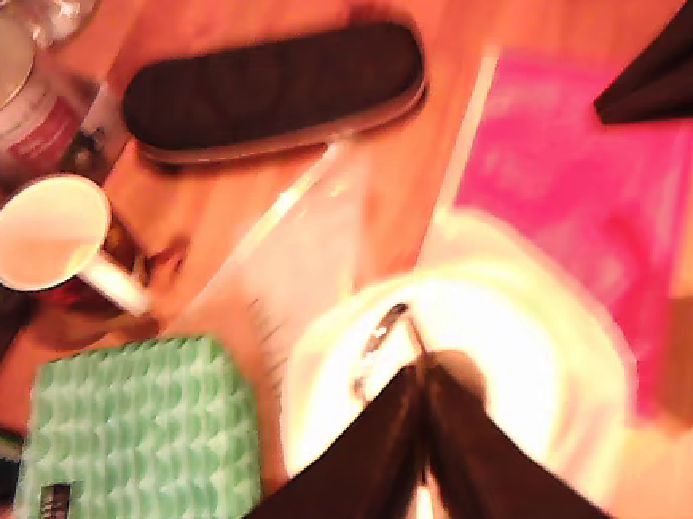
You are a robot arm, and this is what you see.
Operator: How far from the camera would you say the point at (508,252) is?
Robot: 49.7 centimeters
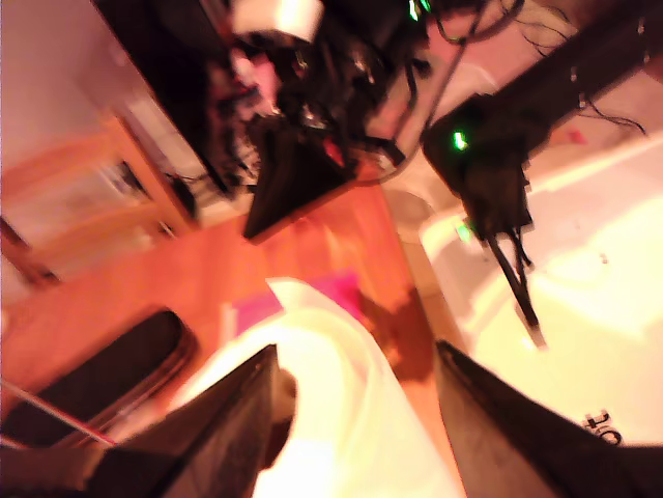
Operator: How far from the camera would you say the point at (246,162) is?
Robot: 143.1 centimeters
